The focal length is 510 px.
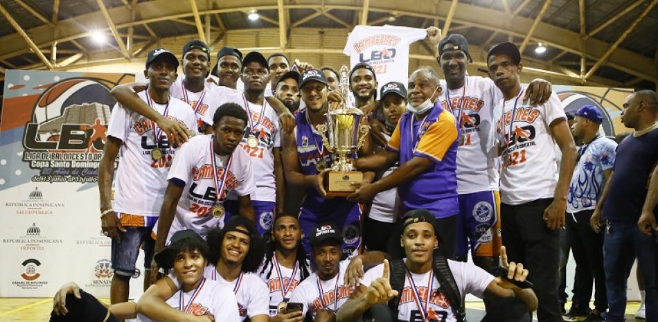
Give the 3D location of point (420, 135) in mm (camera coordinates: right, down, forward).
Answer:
(602, -169, 3340)

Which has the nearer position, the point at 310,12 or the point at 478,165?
the point at 478,165

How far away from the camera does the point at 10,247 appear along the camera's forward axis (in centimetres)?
659

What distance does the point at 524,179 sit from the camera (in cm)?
329

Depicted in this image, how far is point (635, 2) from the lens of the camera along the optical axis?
11.0m

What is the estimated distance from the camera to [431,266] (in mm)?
3131

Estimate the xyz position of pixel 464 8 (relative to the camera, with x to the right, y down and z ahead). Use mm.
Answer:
(3348, -3767, 12500)

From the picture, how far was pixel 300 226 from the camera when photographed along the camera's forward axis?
3799 mm

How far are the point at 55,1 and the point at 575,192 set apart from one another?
10806 millimetres

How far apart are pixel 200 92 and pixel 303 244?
1428 mm

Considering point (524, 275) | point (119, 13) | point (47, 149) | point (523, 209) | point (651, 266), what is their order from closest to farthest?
point (524, 275)
point (523, 209)
point (651, 266)
point (47, 149)
point (119, 13)

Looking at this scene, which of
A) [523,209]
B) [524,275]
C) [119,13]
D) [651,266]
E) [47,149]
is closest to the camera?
[524,275]

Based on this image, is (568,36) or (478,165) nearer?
(478,165)

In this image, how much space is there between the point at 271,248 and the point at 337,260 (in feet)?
1.78

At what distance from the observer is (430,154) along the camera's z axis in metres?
3.23

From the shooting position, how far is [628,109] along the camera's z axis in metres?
4.13

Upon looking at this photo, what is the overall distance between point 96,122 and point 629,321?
6.74m

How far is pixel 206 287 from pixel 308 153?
3.94ft

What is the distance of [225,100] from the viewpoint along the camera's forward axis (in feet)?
13.0

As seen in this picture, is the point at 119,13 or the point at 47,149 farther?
the point at 119,13

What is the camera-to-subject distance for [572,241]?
5.62 m

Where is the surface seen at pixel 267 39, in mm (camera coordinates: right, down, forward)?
(-1786, -3493, 14570)

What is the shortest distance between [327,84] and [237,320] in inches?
71.5
